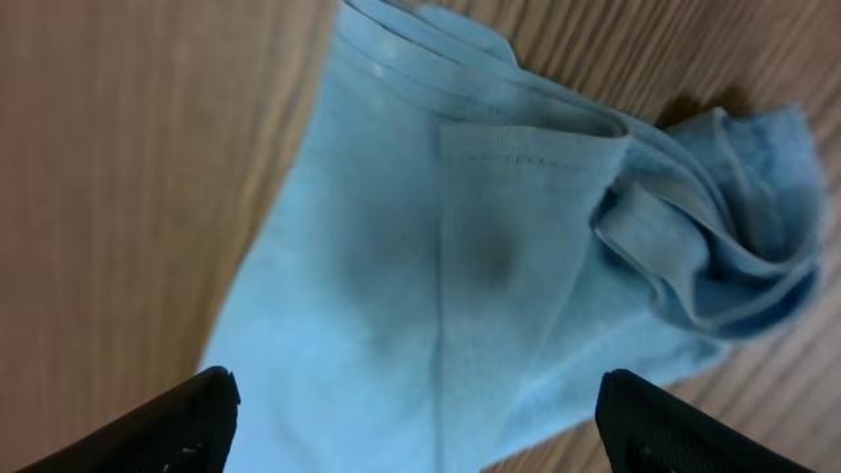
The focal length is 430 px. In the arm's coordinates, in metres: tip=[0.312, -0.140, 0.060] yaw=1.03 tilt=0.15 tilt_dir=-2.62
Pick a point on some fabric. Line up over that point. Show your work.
Fabric: pixel (515, 245)
Spot straight below the gripper: (438, 282)
Gap right in the image ~ 0.024 m
Gap up in the image ~ 0.016 m
Image right, in the arm's axes = (cos(yaw), sin(yaw)) = (cos(1.03), sin(1.03)) = (0.515, 0.857)
Image up, in the arm's axes = (-sin(yaw), cos(yaw)) = (-0.857, 0.515)
Move = gap right * image right + gap up * image up = 0.024 * (0.515, 0.857) + 0.016 * (-0.857, 0.515) = (-0.001, 0.029) m
Target = tip + move = (0.312, -0.140) + (-0.001, 0.029) = (0.311, -0.111) m
Distance to move = sqrt((-0.001)**2 + 0.029**2) = 0.029 m
Lined up before moving (within 0.02 m)? 0.029 >= 0.02, so no
